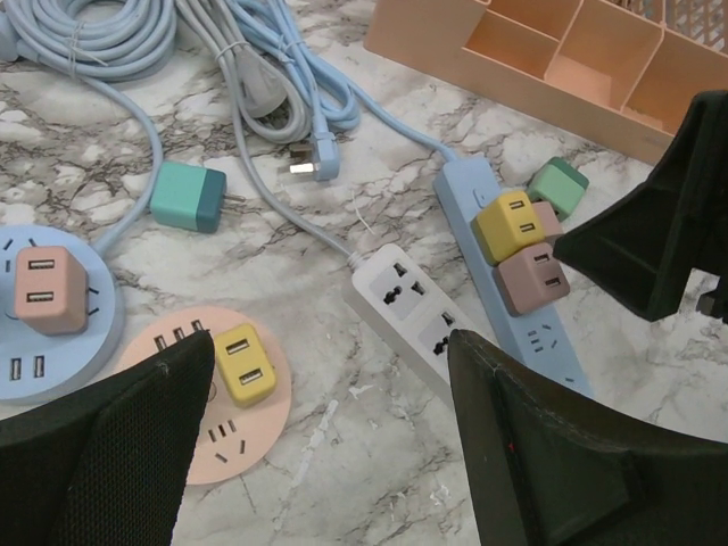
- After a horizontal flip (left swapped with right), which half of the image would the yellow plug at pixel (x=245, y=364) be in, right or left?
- right
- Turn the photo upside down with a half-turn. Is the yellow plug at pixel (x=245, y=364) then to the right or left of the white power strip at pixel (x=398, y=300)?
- right
